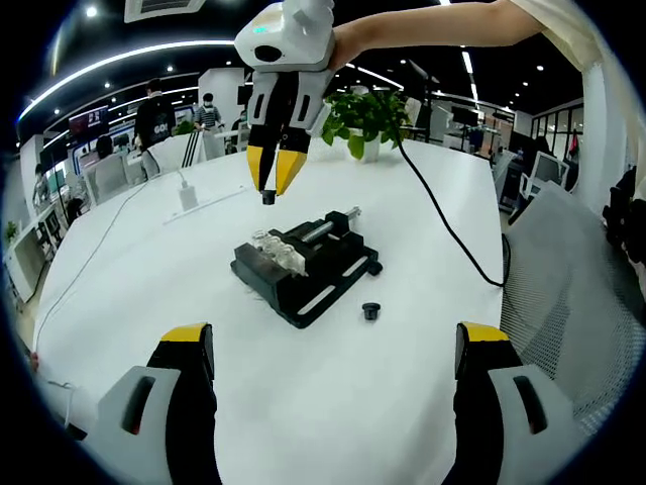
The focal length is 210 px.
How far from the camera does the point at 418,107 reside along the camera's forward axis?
5.155 feet

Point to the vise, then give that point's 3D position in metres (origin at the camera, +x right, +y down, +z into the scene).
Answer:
[304, 264], at (-0.026, 0.029, 0.214)

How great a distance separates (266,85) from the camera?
168 mm

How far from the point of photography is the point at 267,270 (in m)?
0.201

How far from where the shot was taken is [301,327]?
0.191m

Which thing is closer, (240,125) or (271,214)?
(271,214)

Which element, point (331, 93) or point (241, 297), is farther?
point (241, 297)

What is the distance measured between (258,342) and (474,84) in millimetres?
6934

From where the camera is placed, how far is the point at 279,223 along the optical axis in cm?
36.6

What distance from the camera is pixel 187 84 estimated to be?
3689 millimetres

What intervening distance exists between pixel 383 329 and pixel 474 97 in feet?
22.440

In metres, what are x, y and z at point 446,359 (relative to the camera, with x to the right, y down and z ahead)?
(0.110, 0.117, 0.154)

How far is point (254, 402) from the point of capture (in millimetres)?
124

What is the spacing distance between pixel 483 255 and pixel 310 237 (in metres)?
0.285

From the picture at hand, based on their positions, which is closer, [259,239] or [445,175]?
[259,239]

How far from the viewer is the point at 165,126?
161.9cm

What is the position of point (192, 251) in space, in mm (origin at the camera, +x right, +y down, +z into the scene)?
(-222, 26, 292)

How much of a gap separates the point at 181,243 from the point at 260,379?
0.934 ft
